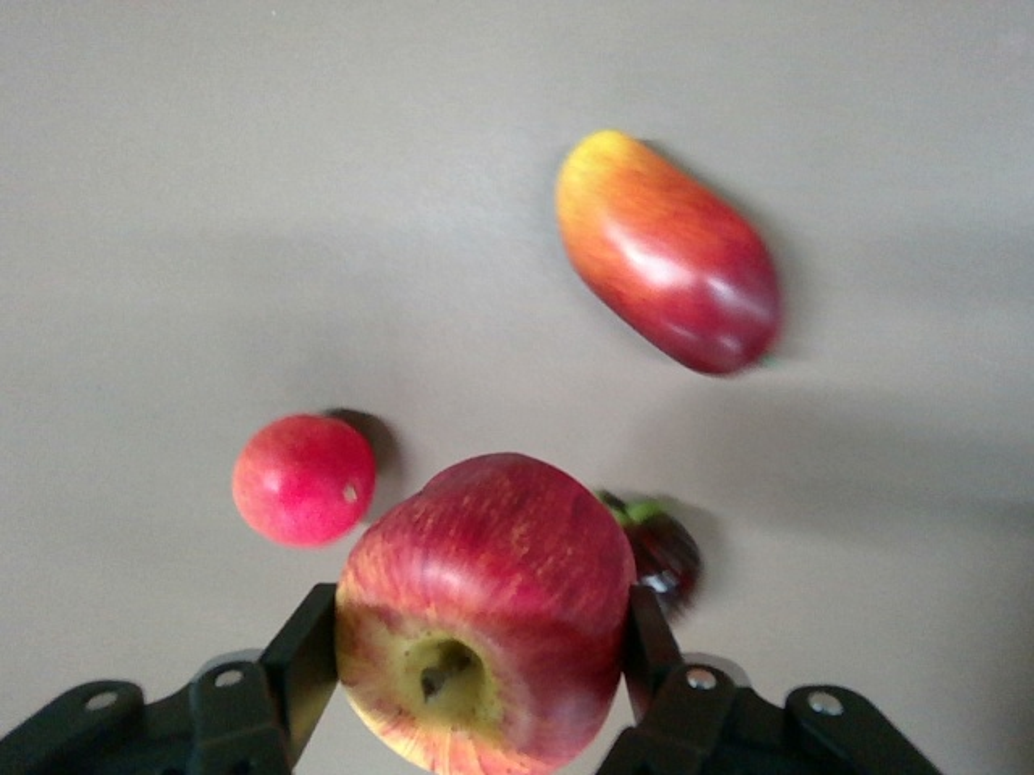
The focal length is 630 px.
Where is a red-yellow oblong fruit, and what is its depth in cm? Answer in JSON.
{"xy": [668, 251], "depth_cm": 24.6}
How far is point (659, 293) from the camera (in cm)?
25.1
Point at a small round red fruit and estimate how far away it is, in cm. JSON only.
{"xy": [302, 480], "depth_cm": 33.5}
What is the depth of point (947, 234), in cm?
25.8
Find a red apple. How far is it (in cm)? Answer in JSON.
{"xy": [485, 630], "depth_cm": 12.1}
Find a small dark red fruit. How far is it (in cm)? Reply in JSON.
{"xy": [666, 552], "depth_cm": 29.1}
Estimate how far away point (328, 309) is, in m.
0.375
